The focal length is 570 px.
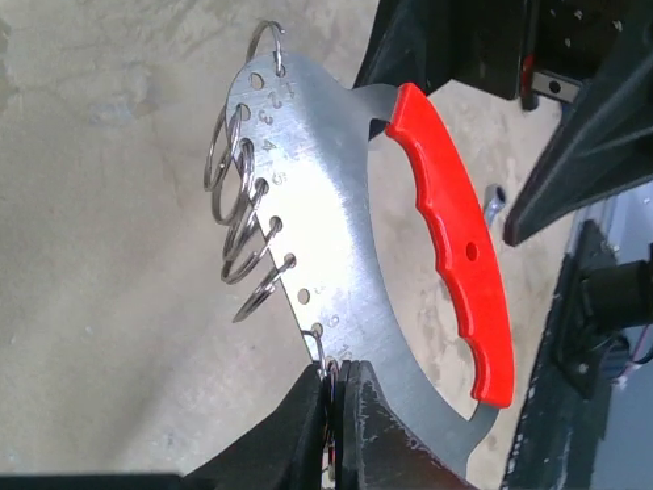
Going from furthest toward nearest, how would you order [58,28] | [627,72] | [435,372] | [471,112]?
[471,112] > [435,372] > [58,28] > [627,72]

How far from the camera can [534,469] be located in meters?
0.435

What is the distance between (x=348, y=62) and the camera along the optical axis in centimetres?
40.4

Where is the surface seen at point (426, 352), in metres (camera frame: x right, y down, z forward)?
(0.070, 0.075, 0.385)

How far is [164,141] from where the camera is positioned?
29.3 cm

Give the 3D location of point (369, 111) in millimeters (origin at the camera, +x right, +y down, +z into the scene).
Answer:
(14, -41, 178)

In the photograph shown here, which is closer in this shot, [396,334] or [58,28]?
[396,334]

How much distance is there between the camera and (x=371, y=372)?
12.9cm

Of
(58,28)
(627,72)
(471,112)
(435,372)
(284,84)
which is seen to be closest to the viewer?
(284,84)

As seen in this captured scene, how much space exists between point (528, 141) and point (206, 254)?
398 mm

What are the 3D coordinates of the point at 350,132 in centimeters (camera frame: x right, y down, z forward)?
(0.7, -3.3, 16.7)

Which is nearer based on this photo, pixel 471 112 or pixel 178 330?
pixel 178 330

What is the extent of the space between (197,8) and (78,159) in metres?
0.120

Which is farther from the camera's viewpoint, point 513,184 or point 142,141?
point 513,184

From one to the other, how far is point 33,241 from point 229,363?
0.339ft

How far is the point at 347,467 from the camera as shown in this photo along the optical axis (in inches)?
3.11

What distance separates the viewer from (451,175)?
188mm

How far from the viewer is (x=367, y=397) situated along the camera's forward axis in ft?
0.363

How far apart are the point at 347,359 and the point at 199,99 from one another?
209 millimetres

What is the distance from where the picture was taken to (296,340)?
31.5 centimetres

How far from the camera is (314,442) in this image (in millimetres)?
89

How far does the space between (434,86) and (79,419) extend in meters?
0.215

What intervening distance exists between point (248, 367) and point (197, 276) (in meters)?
0.053
